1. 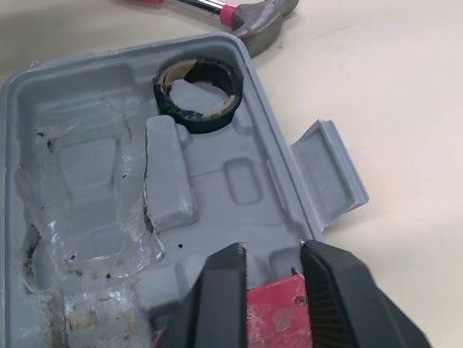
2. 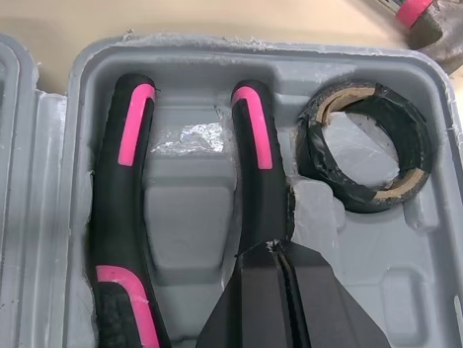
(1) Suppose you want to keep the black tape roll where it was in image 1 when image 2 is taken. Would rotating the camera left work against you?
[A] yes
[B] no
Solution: [A]
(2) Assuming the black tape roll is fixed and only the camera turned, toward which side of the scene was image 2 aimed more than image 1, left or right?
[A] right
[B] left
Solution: [B]
